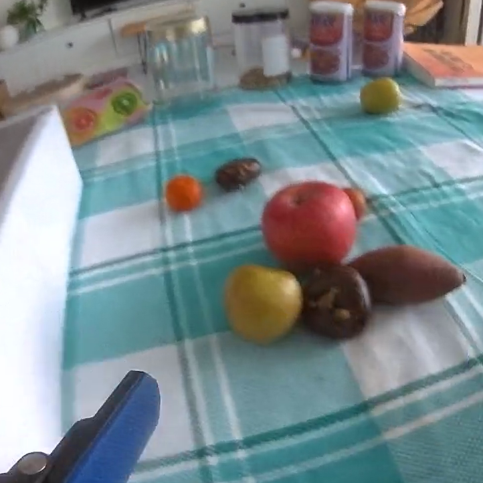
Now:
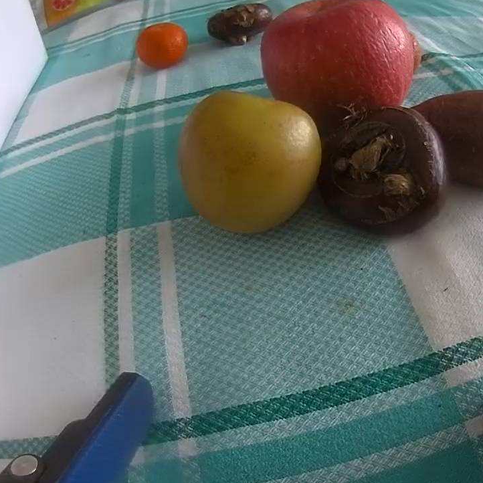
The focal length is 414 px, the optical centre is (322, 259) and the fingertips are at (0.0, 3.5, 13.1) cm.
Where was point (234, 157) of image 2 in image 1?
[259, 309]
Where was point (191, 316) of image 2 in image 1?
[237, 388]
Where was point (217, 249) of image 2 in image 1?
[247, 351]
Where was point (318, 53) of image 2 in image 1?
[297, 235]
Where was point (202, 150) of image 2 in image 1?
[241, 305]
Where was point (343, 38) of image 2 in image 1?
[311, 225]
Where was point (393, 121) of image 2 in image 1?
[340, 278]
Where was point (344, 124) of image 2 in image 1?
[313, 276]
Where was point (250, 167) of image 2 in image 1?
[267, 313]
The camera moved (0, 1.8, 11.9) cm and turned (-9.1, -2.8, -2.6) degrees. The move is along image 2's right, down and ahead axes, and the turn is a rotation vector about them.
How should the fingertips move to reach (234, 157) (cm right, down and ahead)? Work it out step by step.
Same point in image 1: (259, 309)
Lens distortion: small
With the camera's turn undone = (259, 309) rotated by (9.1, 2.8, 2.6) degrees = (279, 240)
Shift in y = 240 - 157 = 83 px
Pixels from centre = 240 - 259 = -19 px
Depth = (focal length * move down - pixels from centre * move ahead) / shift = (414 * 1.8 - (-19) * 11.9) / 83 = (745.2 - (-226.1)) / 83 = 971.3 / 83 = 11.7 cm
Right of the camera ~ -2.6 cm
Down from the camera ~ -3.0 cm
From the fingertips = (right, down, depth) - fingertips = (-2.6, -3.0, 11.7) - (0.0, 3.5, 13.1) = (-2.6, -6.5, -1.4) cm
Would closing now pinch that exact spot? no
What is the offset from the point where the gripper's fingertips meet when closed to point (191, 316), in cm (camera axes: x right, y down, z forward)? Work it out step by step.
Same point in image 1: (237, 388)
Lens distortion: small
With the camera's turn undone = (237, 388) rotated by (9.1, 2.8, 2.6) degrees = (256, 315)
Shift in x = 256 - 191 = 65 px
Pixels from centre = 256 - 322 = -66 px
Depth = (focal length * move right - pixels from centre * move ahead) / shift = (414 * 0 - (-66) * 11.9) / 65 = (0 - (-785.4)) / 65 = 785.4 / 65 = 12.1 cm
Right of the camera ~ -4.0 cm
Down from the camera ~ 1.7 cm
From the fingertips = (right, down, depth) - fingertips = (-4.0, 1.7, 12.1) - (0.0, 3.5, 13.1) = (-4.0, -1.8, -1.0) cm
Would closing now pinch that exact spot? no
